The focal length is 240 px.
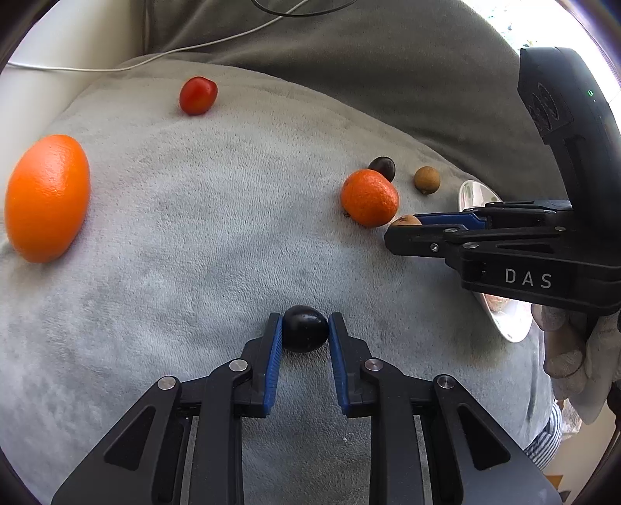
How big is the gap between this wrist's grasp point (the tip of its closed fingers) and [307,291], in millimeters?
16

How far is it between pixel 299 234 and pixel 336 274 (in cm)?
3.4

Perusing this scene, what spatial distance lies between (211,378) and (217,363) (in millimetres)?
40

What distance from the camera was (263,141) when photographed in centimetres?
16.1

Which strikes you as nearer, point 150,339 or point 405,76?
point 150,339

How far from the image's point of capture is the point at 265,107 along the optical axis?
0.175m

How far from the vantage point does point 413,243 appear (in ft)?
0.411

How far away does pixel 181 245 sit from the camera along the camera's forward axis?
120 millimetres

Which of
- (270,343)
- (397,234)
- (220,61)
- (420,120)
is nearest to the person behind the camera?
(270,343)

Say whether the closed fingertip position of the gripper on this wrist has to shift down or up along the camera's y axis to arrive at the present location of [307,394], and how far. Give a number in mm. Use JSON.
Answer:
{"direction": "down", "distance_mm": 38}

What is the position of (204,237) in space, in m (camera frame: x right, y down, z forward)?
(-0.057, -0.011, 0.126)

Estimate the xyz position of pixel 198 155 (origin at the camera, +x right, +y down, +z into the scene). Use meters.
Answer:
(-0.074, -0.070, 0.141)

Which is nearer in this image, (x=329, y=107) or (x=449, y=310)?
(x=449, y=310)

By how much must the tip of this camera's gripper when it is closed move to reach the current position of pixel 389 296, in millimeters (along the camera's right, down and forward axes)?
(56, -9, 22)

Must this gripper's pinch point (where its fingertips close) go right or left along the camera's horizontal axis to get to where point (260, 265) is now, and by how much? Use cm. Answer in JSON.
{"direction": "left", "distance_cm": 2.5}

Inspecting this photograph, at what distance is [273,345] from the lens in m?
0.091

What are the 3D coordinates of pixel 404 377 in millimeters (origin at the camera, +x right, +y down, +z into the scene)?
(33, 41, 69)

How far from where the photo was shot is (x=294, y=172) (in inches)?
6.30

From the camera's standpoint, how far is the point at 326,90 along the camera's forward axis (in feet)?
0.746

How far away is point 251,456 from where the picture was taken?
0.292 feet

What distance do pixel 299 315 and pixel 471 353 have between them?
166 mm

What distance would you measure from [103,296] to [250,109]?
0.177 meters

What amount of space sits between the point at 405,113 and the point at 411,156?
0.081 meters

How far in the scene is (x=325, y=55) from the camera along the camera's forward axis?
184 mm

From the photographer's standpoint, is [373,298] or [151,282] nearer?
[151,282]

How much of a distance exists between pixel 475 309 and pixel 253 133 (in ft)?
0.815

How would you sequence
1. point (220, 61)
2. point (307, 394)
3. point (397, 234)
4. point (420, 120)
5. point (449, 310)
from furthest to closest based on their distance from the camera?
point (420, 120) → point (220, 61) → point (449, 310) → point (397, 234) → point (307, 394)
